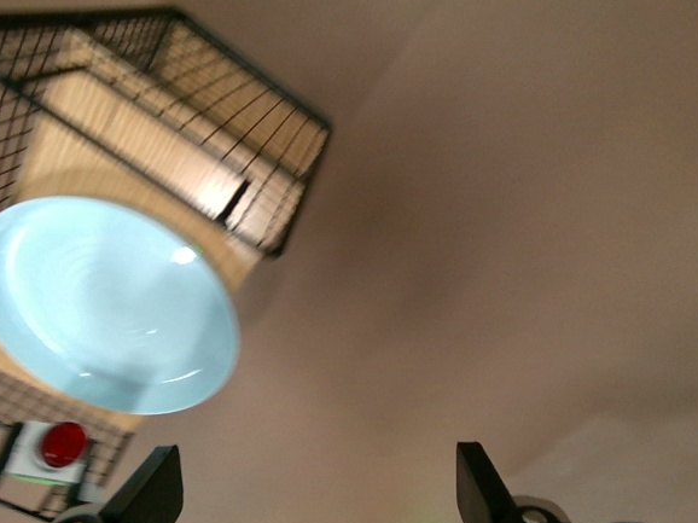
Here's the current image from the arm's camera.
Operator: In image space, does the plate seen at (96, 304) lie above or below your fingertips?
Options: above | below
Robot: above
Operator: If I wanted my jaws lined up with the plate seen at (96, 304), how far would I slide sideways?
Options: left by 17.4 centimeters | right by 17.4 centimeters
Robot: left by 17.4 centimeters
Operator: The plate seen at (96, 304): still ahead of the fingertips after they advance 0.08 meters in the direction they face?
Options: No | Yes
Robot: Yes
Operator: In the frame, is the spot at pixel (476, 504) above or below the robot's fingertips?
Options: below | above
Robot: below
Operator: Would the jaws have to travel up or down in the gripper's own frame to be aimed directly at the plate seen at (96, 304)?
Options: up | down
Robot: up
